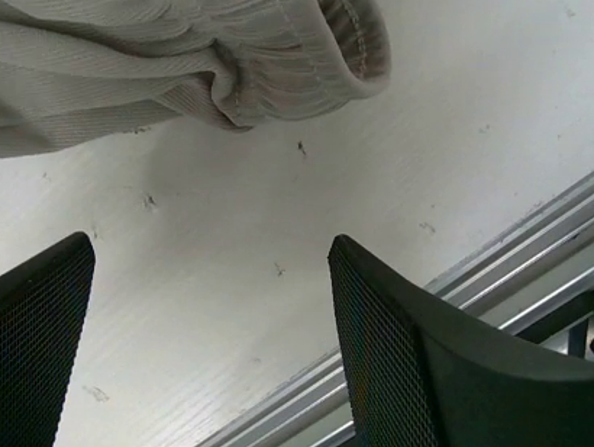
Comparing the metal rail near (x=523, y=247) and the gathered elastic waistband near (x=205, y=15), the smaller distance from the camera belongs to the gathered elastic waistband.
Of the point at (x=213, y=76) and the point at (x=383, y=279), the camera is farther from the point at (x=213, y=76).
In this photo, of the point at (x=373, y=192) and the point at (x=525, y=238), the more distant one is the point at (x=525, y=238).
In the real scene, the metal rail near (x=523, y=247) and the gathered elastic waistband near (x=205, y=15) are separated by 17 cm, point to point.
